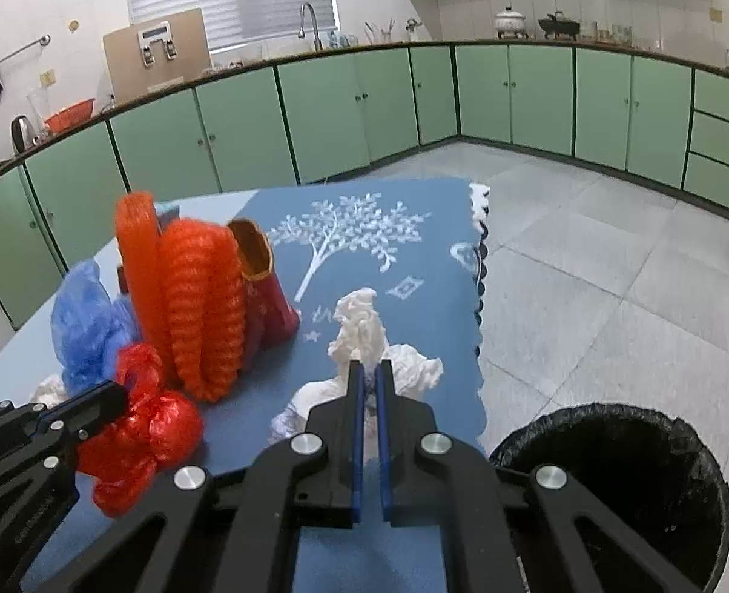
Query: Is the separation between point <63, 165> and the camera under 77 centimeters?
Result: no
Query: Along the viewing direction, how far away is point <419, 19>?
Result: I'd estimate 240.9 centimeters.
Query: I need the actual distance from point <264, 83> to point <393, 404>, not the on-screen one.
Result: Somewhere around 189.8 centimeters.
